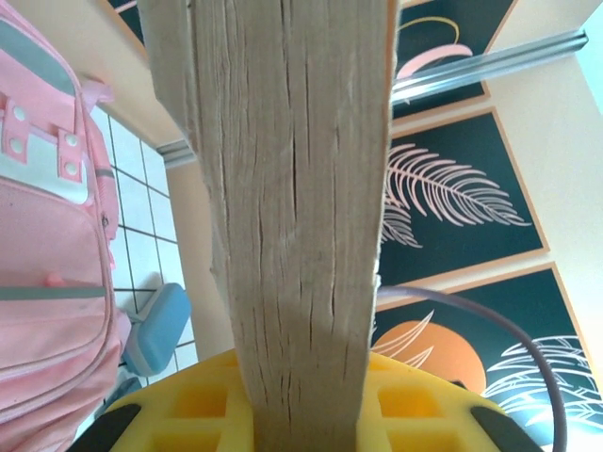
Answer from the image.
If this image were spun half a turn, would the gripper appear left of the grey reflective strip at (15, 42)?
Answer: yes
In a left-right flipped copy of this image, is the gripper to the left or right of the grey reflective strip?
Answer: left
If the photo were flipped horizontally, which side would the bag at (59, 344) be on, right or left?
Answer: right
